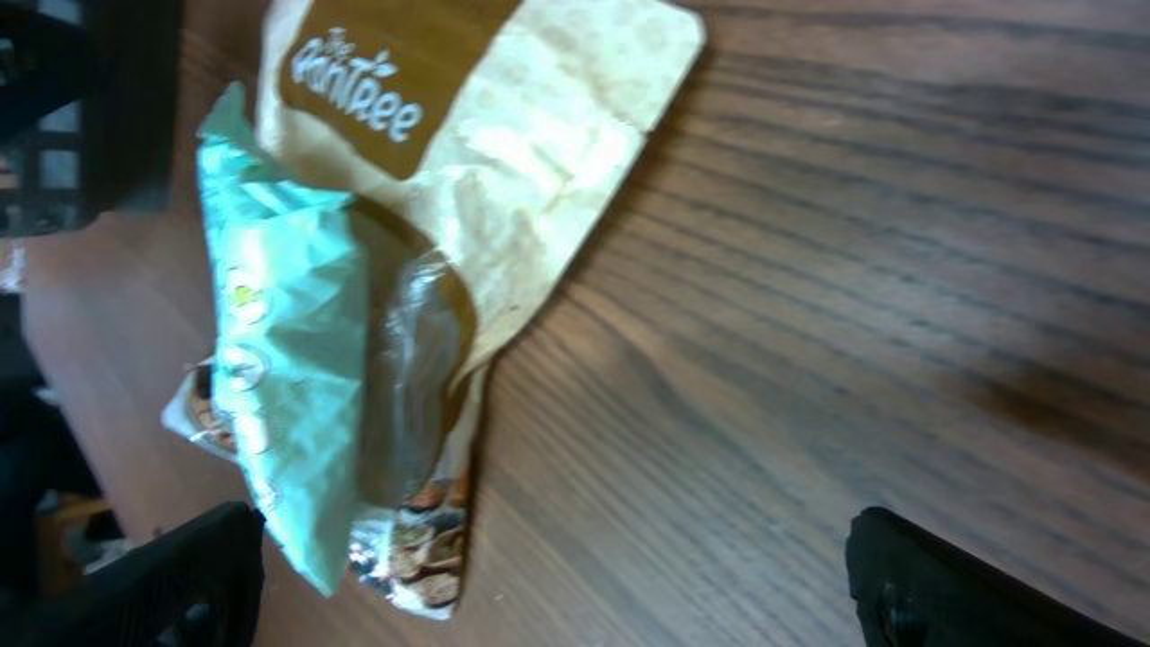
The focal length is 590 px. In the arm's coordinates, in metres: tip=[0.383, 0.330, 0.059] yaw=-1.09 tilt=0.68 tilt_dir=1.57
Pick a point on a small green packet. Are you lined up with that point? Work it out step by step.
Small green packet: at (290, 263)
Spot straight below the gripper: (721, 432)
Gap right in the picture ≈ -0.068 m
Gap up in the picture ≈ 0.043 m
Picture right, in the arm's axes = (cos(yaw), sin(yaw)) = (cos(-1.09), sin(-1.09)) = (0.462, -0.887)
Picture up, in the arm's axes = (-sin(yaw), cos(yaw)) = (0.887, 0.462)
Move = gap right · picture right + gap up · picture up = -0.068 · (0.462, -0.887) + 0.043 · (0.887, 0.462) = (0.007, 0.080) m
New position = tip + move = (0.383, 0.330) + (0.007, 0.080) = (0.390, 0.410) m
Length of the move = √(0.007² + 0.080²) = 0.080 m
Lined up (within 0.02 m)? 0.080 ≥ 0.02, so no
